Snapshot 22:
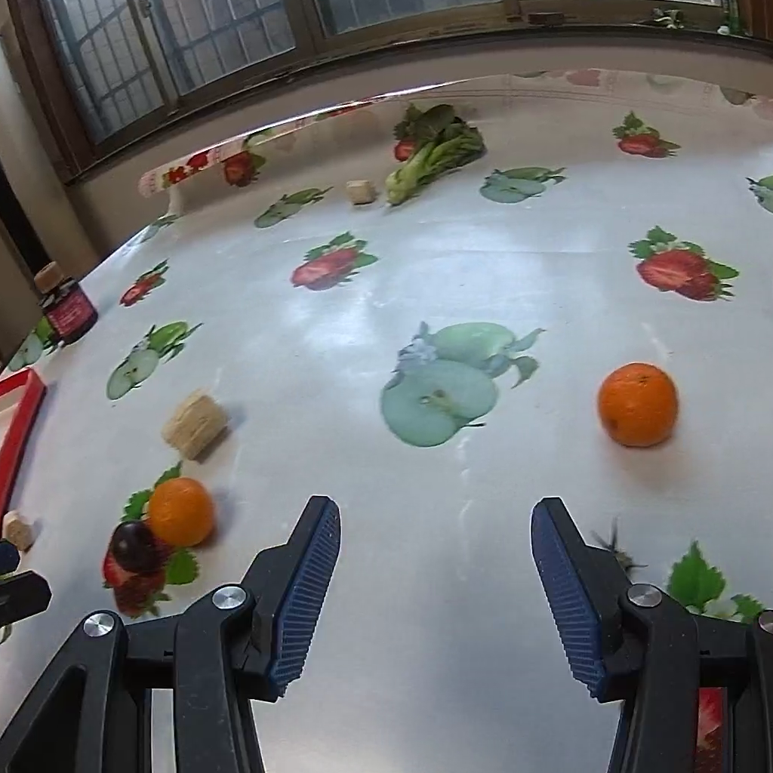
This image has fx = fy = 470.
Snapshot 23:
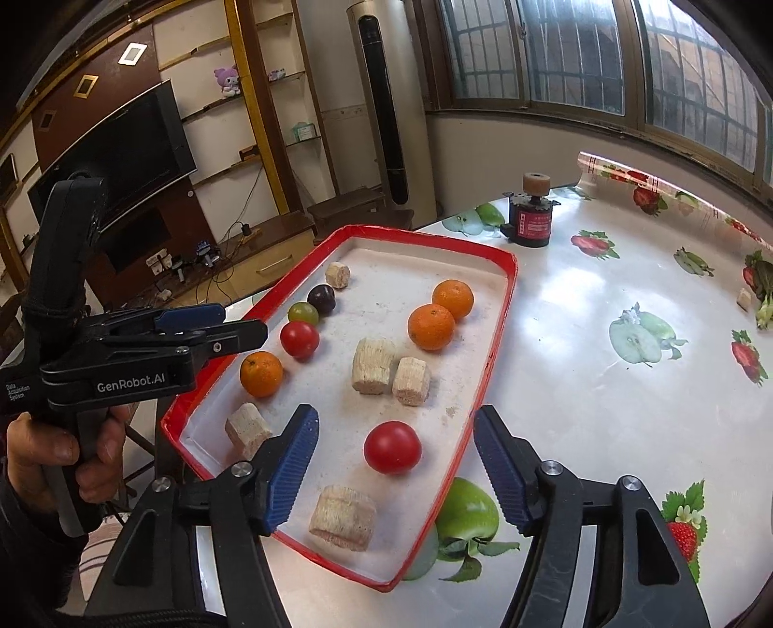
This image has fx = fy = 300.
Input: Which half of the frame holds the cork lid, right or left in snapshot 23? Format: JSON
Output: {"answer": "right"}
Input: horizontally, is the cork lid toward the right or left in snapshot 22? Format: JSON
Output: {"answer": "left"}
